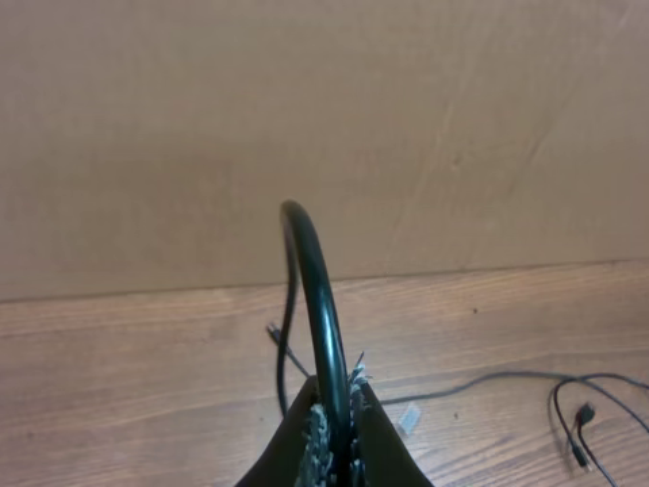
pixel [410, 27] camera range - 38.7 cm
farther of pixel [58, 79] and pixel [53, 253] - pixel [53, 253]
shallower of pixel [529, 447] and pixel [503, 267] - pixel [529, 447]
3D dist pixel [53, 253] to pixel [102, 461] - 24.4 cm
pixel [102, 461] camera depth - 48.7 cm
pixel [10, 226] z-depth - 48.9 cm
